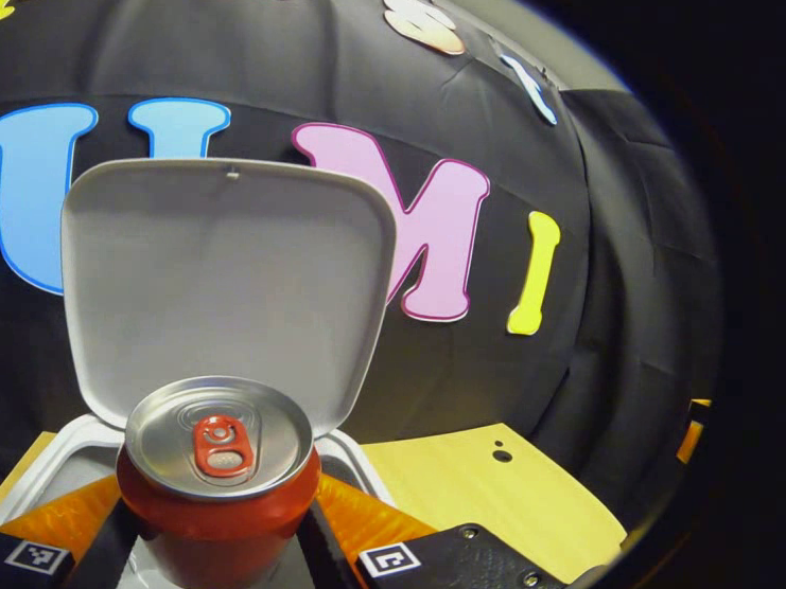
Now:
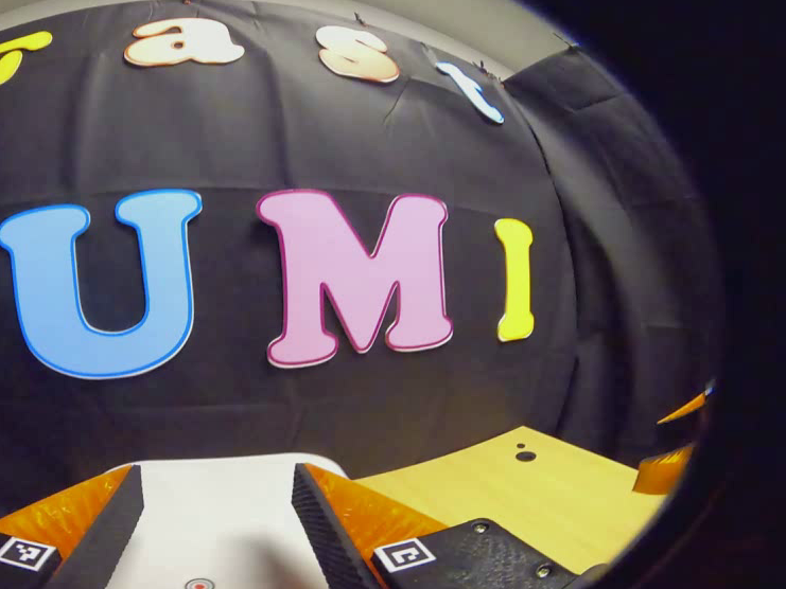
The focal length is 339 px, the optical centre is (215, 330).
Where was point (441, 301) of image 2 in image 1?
[464, 276]
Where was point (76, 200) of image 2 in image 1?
[86, 100]
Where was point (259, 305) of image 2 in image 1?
hidden
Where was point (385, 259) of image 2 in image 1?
[419, 218]
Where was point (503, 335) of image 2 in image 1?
[511, 326]
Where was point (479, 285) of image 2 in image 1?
[501, 271]
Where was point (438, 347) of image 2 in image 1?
[449, 323]
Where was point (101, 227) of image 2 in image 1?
[109, 129]
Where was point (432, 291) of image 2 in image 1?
[457, 264]
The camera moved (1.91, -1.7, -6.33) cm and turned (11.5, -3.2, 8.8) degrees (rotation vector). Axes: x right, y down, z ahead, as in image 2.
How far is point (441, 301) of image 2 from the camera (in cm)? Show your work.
Same point in image 1: (464, 276)
Lens distortion: too large to triangulate
Depth ≈ 50.7 cm
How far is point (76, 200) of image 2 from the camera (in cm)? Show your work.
Same point in image 1: (86, 100)
Lens distortion: too large to triangulate
Depth ≈ 46.3 cm
